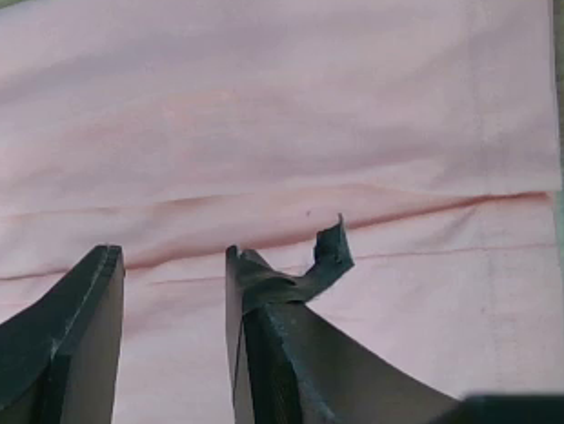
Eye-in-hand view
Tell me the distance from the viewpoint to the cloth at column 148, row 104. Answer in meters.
0.291

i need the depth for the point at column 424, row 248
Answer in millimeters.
285

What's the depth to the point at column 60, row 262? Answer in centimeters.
31.5

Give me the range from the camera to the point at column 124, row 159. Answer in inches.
11.8

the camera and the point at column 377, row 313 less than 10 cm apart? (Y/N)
N

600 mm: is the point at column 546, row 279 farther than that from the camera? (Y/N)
N

